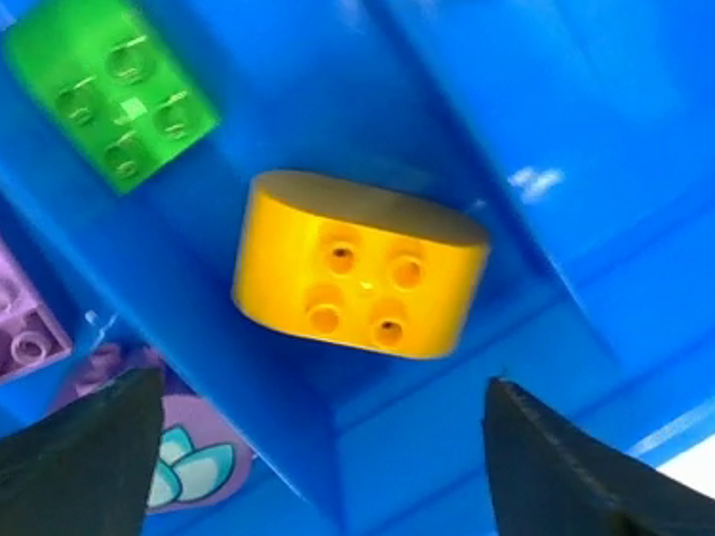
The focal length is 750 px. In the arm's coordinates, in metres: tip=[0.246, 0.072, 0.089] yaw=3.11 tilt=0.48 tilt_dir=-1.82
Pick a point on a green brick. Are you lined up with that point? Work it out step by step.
Green brick: at (115, 73)
Going straight down, the gripper lands at: (308, 320)
Offset right in the image ≈ -0.043 m
Offset up in the image ≈ 0.056 m
Image right, in the arm's axes = (cos(yaw), sin(yaw)) = (cos(3.11), sin(3.11)) = (-1.000, 0.032)
Image up, in the arm's axes = (-sin(yaw), cos(yaw)) = (-0.032, -1.000)
Move = offset right × image right + offset up × image up = -0.043 × (-1.000, 0.032) + 0.056 × (-0.032, -1.000) = (0.041, -0.057) m
Target = tip + move = (0.246, 0.072) + (0.041, -0.057) = (0.287, 0.015) m
Distance to move = √(0.041² + (-0.057)²) = 0.070 m
Lined up (within 0.02 m)? 0.070 ≥ 0.02, so no
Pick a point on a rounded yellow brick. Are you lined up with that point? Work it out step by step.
Rounded yellow brick: at (362, 268)
Going straight down, the gripper lands at: (308, 320)
Offset right in the image ≈ 0.013 m
Offset up in the image ≈ 0.012 m
Image right, in the arm's axes = (cos(yaw), sin(yaw)) = (cos(3.11), sin(3.11)) = (-1.000, 0.032)
Image up, in the arm's axes = (-sin(yaw), cos(yaw)) = (-0.032, -1.000)
Move = offset right × image right + offset up × image up = 0.013 × (-1.000, 0.032) + 0.012 × (-0.032, -1.000) = (-0.013, -0.012) m
Target = tip + move = (0.246, 0.072) + (-0.013, -0.012) = (0.233, 0.060) m
Distance to move = √((-0.013)² + (-0.012)²) = 0.018 m
Lined up (within 0.02 m)? 0.018 < 0.02, so yes
